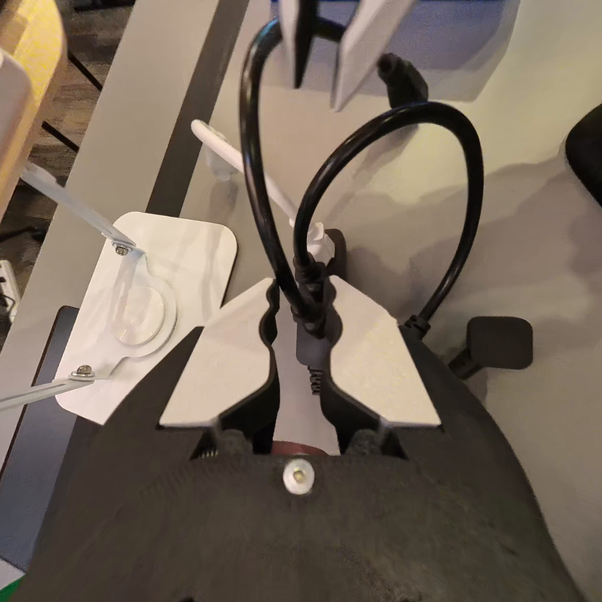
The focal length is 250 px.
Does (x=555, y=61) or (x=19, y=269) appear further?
(x=19, y=269)

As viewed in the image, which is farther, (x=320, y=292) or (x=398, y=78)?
(x=398, y=78)

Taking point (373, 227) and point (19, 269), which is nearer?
point (373, 227)

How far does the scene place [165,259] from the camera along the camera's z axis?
275 millimetres

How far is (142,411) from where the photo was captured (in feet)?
0.211

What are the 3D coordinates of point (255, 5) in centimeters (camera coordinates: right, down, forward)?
(-5.8, -38.1, 32.6)

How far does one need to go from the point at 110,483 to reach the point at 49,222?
1.897 meters

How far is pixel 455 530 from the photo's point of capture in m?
0.042

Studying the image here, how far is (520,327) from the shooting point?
0.534 feet

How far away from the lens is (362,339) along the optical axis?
0.087m

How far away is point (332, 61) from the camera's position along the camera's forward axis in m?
0.286

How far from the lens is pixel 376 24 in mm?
97

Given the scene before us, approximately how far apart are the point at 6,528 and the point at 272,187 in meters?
0.426

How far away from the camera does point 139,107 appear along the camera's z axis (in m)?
0.333

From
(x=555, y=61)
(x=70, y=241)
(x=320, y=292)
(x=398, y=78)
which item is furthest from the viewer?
(x=70, y=241)

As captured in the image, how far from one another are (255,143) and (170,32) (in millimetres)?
423

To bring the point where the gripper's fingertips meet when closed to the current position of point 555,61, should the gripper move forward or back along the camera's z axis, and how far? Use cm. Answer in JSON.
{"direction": "forward", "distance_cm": 9.3}

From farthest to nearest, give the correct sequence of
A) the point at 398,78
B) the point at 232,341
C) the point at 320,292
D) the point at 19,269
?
the point at 19,269 → the point at 398,78 → the point at 320,292 → the point at 232,341

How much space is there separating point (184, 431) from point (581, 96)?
38.7cm

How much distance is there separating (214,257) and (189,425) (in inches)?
8.86

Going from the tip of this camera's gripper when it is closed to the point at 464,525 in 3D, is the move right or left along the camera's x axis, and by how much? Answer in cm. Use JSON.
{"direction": "right", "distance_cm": 2.8}

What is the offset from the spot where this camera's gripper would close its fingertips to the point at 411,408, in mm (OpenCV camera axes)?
(28, 39, -77)

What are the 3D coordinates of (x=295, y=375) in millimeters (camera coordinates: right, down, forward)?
(-5, 67, 229)

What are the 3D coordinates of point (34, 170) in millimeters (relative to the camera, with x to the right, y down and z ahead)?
(-153, -75, 145)

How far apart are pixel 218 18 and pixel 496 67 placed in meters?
0.345

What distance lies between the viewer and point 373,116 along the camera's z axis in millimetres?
262

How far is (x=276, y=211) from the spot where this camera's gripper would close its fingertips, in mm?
151
